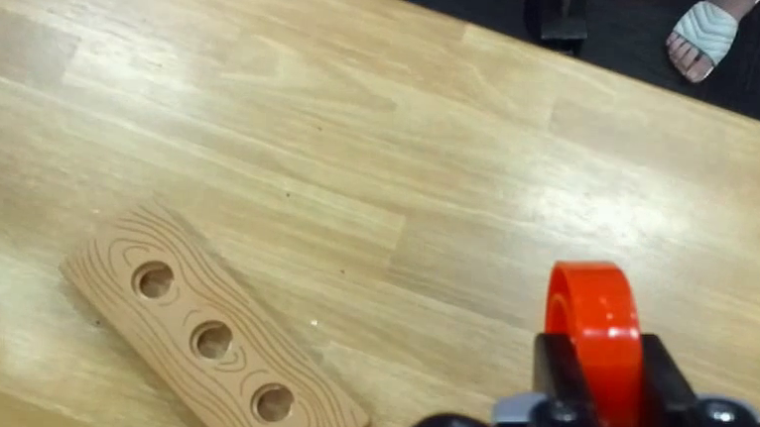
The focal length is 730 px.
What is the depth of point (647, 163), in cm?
28.3
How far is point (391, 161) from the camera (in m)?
0.27
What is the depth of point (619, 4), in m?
1.15
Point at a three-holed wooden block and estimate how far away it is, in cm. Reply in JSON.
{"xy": [242, 371], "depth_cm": 23.4}
